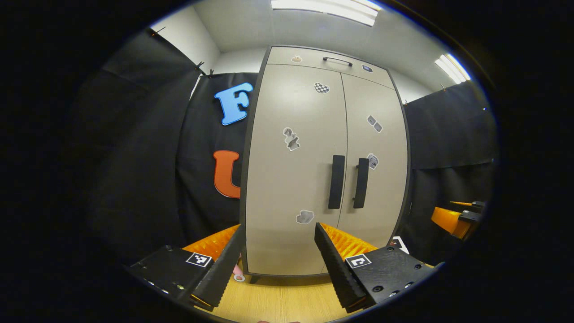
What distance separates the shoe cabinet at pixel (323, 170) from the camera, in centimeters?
33.0 centimeters
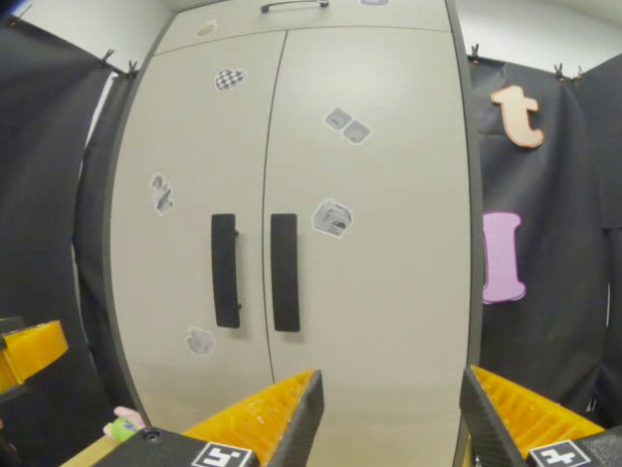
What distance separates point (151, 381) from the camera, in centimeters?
40.6 centimeters
